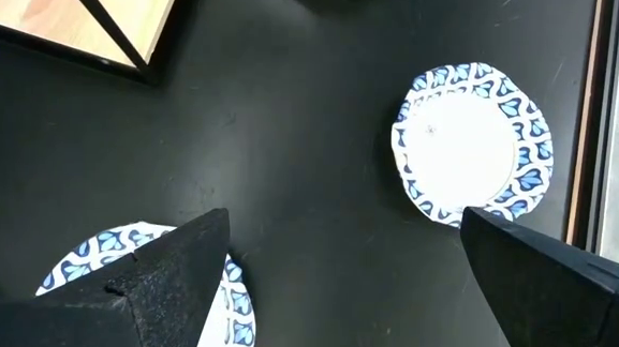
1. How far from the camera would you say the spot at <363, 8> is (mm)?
approximately 420 millimeters
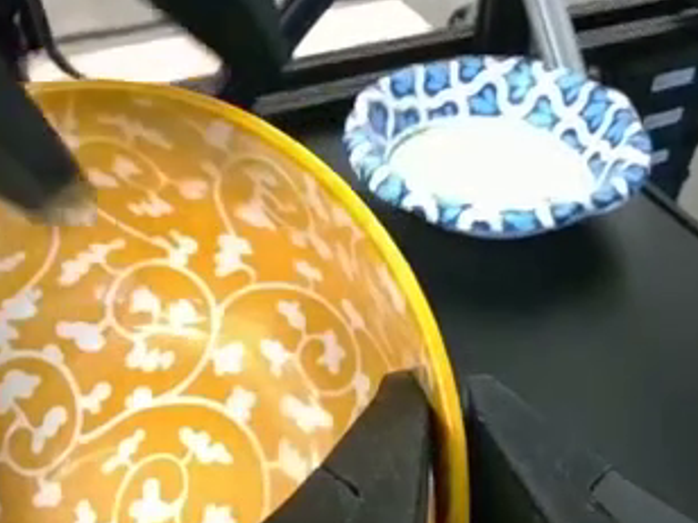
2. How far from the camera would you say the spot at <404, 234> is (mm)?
approximately 433 millimeters
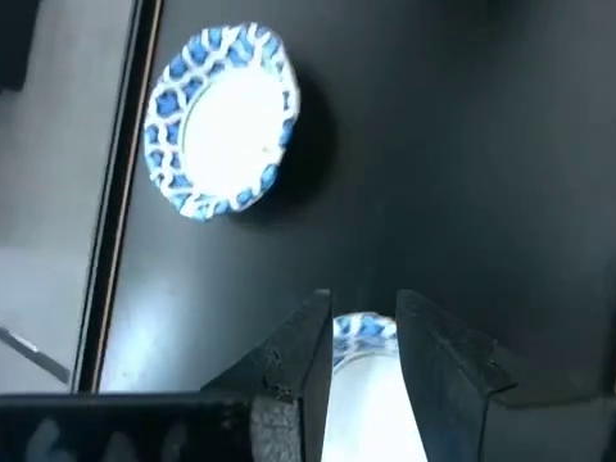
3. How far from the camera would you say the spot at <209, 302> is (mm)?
approximately 436 millimeters
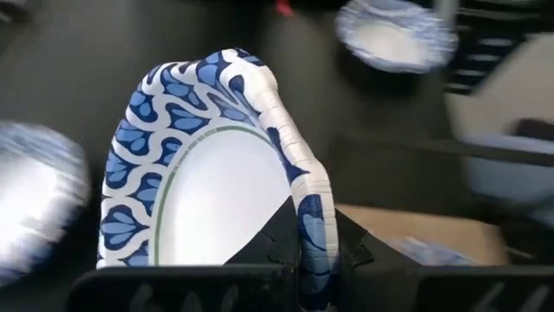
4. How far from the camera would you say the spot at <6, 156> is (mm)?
approximately 337 millimeters
